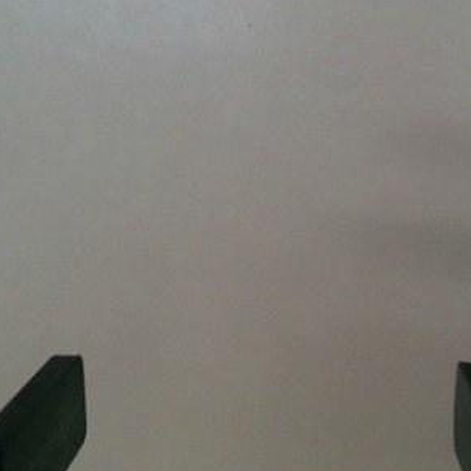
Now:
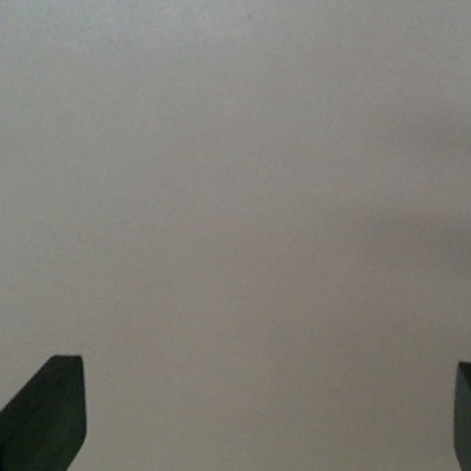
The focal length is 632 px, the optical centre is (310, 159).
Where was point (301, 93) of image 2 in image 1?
[300, 101]
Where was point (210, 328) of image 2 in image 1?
[209, 334]
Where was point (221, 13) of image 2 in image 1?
[222, 22]
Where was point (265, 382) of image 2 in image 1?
[264, 387]
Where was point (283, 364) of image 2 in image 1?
[282, 369]
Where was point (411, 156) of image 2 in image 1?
[409, 163]
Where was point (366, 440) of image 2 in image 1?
[364, 446]
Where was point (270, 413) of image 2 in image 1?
[269, 418]
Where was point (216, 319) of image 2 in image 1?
[216, 324]
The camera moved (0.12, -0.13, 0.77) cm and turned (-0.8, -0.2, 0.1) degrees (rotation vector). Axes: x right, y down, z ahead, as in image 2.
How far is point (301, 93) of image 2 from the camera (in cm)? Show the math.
Same point in image 1: (300, 101)
Lens distortion: small
Without the rotation = (300, 101) rotated by (0.8, 0.2, -0.1) degrees = (302, 92)
Shift in x = 302 - 301 = 1 px, too small to triangulate
Estimated depth ≈ 57.4 cm
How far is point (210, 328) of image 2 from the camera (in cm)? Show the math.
Same point in image 1: (209, 334)
Lens distortion: small
Without the rotation = (209, 334) rotated by (0.8, 0.2, -0.1) degrees = (212, 325)
Shift in y = 325 - 328 = -3 px, too small to triangulate
Estimated depth ≈ 61.4 cm
